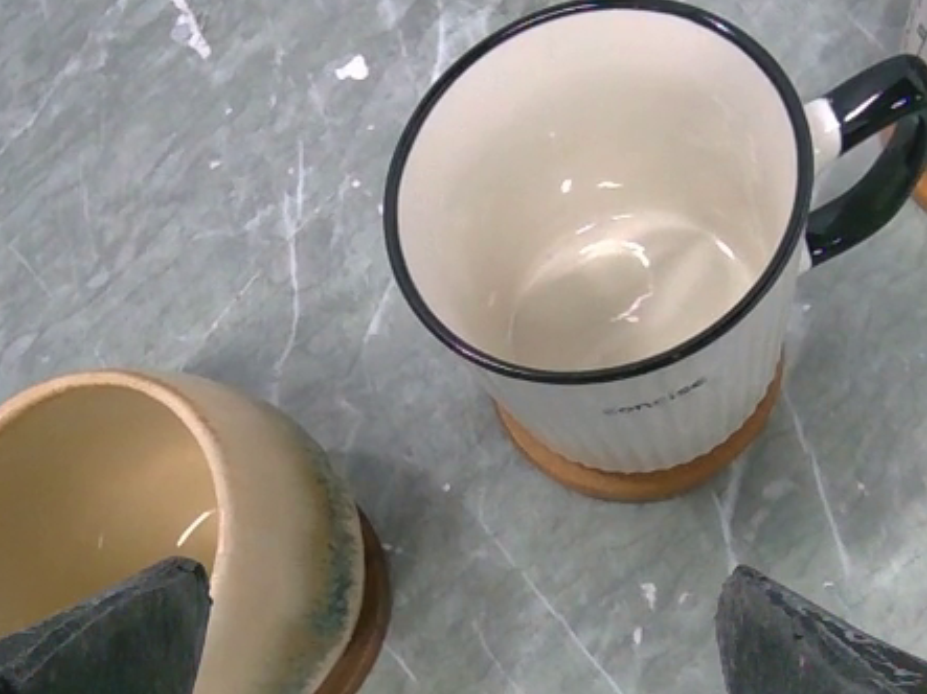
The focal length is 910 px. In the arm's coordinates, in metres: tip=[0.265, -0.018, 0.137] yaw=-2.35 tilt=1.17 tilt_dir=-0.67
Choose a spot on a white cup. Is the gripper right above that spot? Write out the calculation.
White cup: at (616, 149)
Spot straight below the gripper: (584, 640)
Gap right in the picture ≈ 0.022 m
Gap up in the picture ≈ 0.114 m
Picture right, in the arm's axes = (cos(yaw), sin(yaw)) = (cos(-2.35), sin(-2.35)) = (-0.703, -0.711)
Picture up, in the arm's axes = (-sin(yaw), cos(yaw)) = (0.711, -0.703)
Move = gap right × picture right + gap up × picture up = 0.022 × (-0.703, -0.711) + 0.114 × (0.711, -0.703) = (0.066, -0.096) m
Goal = tip + move = (0.265, -0.018) + (0.066, -0.096) = (0.331, -0.114) m
Length of the move = √(0.066² + (-0.096)²) = 0.116 m
Lined up (within 0.02 m)? 0.116 ≥ 0.02, so no
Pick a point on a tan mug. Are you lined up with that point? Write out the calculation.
Tan mug: at (128, 469)
Spot straight below the gripper: (584, 640)
Gap right in the picture ≈ -0.120 m
Gap up in the picture ≈ 0.045 m
Picture right, in the arm's axes = (cos(yaw), sin(yaw)) = (cos(-2.35), sin(-2.35)) = (-0.703, -0.711)
Picture up, in the arm's axes = (-sin(yaw), cos(yaw)) = (0.711, -0.703)
Move = gap right × picture right + gap up × picture up = -0.120 × (-0.703, -0.711) + 0.045 × (0.711, -0.703) = (0.116, 0.054) m
Goal = tip + move = (0.265, -0.018) + (0.116, 0.054) = (0.381, 0.036) m
Length of the move = √(0.116² + 0.054²) = 0.128 m
Lined up (within 0.02 m)? 0.128 ≥ 0.02, so no
